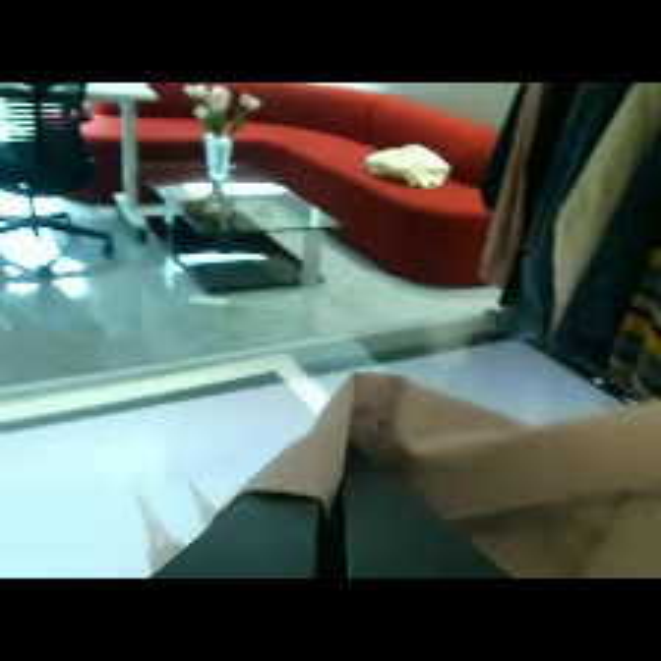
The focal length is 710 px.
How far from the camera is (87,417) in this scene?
3.100ft

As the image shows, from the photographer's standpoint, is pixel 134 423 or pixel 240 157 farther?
pixel 240 157

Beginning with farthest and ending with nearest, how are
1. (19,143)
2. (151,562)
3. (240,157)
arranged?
(240,157) → (19,143) → (151,562)

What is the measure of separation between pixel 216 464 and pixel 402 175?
278.2cm

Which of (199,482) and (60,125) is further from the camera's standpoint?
(60,125)

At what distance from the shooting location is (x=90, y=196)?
3685 millimetres

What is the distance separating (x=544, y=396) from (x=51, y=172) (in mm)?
2217

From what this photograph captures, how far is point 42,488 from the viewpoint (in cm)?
81.2

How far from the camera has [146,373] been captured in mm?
1058

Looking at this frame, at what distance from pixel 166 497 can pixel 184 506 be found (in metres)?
0.026

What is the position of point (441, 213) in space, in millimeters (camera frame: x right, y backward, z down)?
(580, -3093, -559)

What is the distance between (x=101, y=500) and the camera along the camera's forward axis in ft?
2.627

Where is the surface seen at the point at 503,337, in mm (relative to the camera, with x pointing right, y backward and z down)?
(345, -1257, -7)

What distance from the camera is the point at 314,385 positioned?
1.059 m

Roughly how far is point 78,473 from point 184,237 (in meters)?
2.689

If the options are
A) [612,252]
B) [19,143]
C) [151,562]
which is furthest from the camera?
[19,143]

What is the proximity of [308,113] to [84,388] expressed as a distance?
349.8cm

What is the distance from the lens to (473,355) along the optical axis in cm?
118.9

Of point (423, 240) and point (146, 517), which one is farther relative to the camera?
point (423, 240)

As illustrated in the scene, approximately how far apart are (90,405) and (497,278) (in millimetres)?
822

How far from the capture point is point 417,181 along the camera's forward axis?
11.112ft

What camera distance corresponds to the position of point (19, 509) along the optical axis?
2.553 feet

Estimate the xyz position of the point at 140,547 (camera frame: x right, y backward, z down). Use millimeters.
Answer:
(-175, -740, 215)
